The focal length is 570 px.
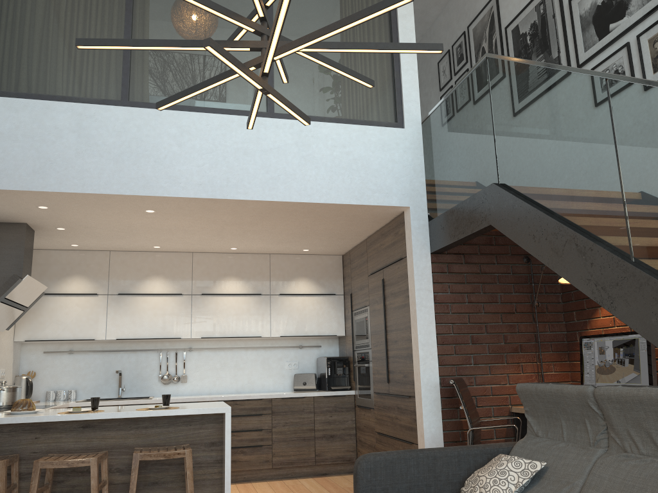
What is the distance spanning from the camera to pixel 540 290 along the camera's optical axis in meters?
4.91

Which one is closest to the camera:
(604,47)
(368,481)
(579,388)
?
(579,388)

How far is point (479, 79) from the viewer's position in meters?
4.09

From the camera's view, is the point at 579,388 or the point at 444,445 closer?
the point at 579,388

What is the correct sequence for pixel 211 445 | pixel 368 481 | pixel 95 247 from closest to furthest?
pixel 368 481 < pixel 211 445 < pixel 95 247

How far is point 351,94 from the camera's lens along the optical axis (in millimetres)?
4907

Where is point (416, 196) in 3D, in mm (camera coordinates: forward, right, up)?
(4804, 739, 420)

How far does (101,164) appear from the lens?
4.21 meters

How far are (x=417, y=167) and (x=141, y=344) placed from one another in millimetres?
3610

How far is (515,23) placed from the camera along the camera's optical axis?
5.70 m

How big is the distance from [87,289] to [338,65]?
4.75 meters

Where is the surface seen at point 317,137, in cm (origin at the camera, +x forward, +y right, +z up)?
(469, -10, 90)

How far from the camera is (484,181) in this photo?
3.99 m

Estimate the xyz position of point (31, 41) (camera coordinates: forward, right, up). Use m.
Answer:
(4.33, -2.26, 1.56)

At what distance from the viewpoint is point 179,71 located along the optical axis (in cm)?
456

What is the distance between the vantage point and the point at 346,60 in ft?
16.3

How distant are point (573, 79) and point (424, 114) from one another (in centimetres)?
487

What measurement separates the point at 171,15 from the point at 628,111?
3555 mm

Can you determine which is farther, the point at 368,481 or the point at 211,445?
the point at 211,445

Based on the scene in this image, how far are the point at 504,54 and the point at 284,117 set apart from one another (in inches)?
105

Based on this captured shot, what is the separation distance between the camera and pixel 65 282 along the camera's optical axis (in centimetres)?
592

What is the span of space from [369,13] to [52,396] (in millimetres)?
5631

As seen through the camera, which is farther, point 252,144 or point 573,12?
point 573,12
